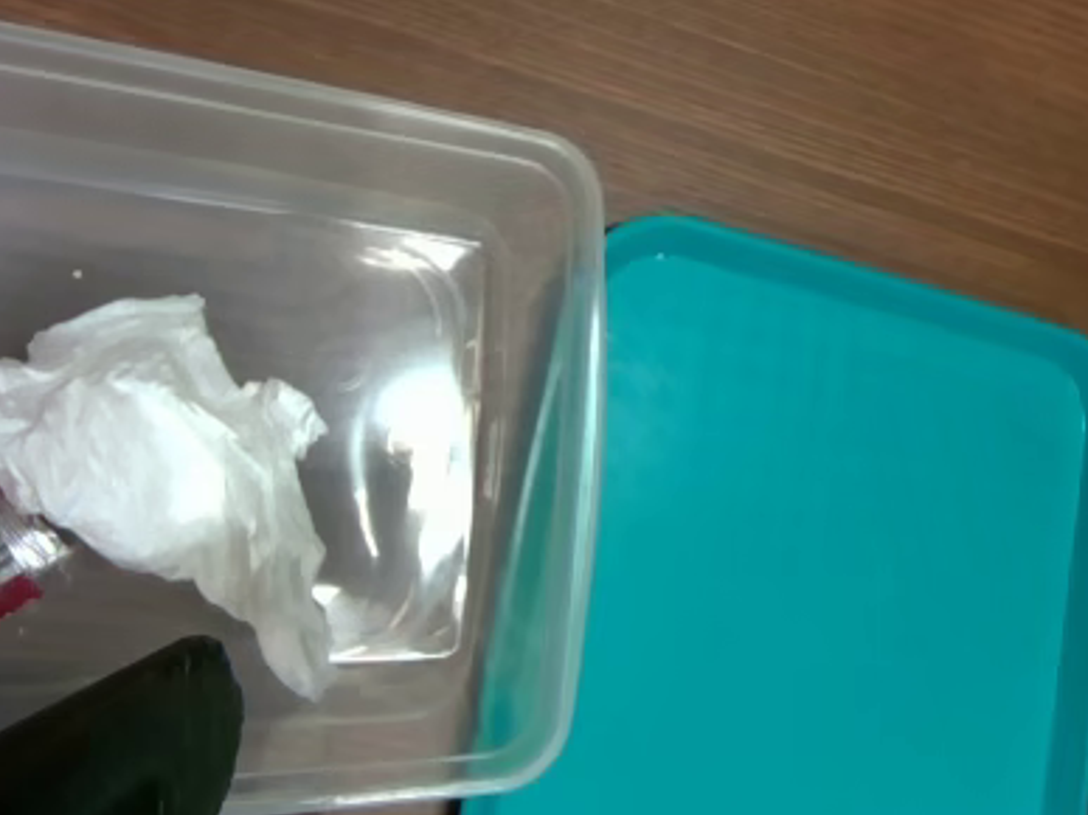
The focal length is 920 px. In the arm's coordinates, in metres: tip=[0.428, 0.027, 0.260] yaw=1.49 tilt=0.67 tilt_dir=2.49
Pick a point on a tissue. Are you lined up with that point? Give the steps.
Tissue: at (116, 431)
Where the gripper would land, going straight down: (391, 515)
Gap right in the picture ≈ -0.083 m
Gap up in the picture ≈ 0.028 m
Picture right, in the arm's axes = (cos(yaw), sin(yaw)) = (cos(1.49), sin(1.49)) = (0.081, 0.997)
Picture up, in the arm's axes = (-sin(yaw), cos(yaw)) = (-0.997, 0.081)
Move = gap right · picture right + gap up · picture up = -0.083 · (0.081, 0.997) + 0.028 · (-0.997, 0.081) = (-0.035, -0.080) m
Goal = tip + move = (0.428, 0.027) + (-0.035, -0.080) = (0.393, -0.053) m
Length of the move = √((-0.035)² + (-0.080)²) = 0.087 m
Lined up (within 0.02 m)? 0.087 ≥ 0.02, so no
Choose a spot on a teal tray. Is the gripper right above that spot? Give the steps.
Teal tray: at (864, 484)
Where the gripper would land, going straight down: (391, 515)
Gap right in the picture ≈ 0.207 m
Gap up in the picture ≈ 0.011 m
Picture right, in the arm's axes = (cos(yaw), sin(yaw)) = (cos(1.49), sin(1.49)) = (0.081, 0.997)
Picture up, in the arm's axes = (-sin(yaw), cos(yaw)) = (-0.997, 0.081)
Move = gap right · picture right + gap up · picture up = 0.207 · (0.081, 0.997) + 0.011 · (-0.997, 0.081) = (0.006, 0.207) m
Goal = tip + move = (0.428, 0.027) + (0.006, 0.207) = (0.434, 0.234) m
Length of the move = √(0.006² + 0.207²) = 0.207 m
Lined up (within 0.02 m)? 0.207 ≥ 0.02, so no
